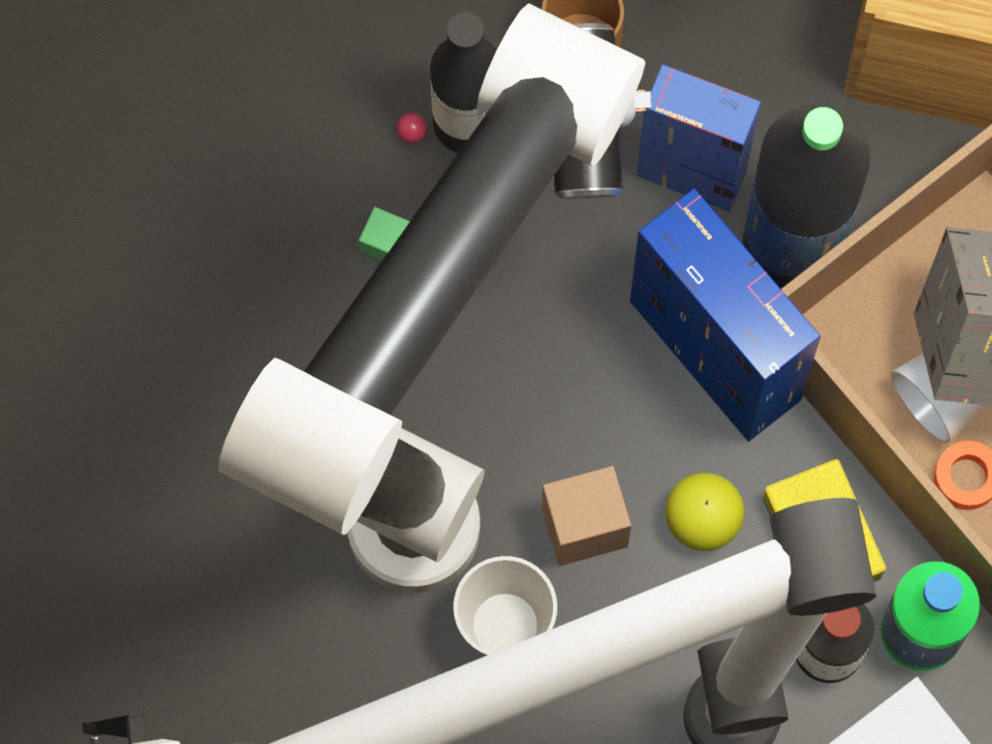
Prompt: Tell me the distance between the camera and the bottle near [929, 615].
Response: 3.09 m.

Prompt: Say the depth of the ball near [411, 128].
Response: 3.31 m.

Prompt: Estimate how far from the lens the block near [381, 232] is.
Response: 3.28 m.

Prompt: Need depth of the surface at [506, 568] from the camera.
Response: 3.17 m.

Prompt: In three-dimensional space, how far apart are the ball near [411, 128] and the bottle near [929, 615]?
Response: 0.63 m.

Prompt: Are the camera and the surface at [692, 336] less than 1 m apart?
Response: No.

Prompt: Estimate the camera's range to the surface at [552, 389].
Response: 3.28 m.

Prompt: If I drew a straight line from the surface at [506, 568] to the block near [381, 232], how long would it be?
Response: 0.32 m.

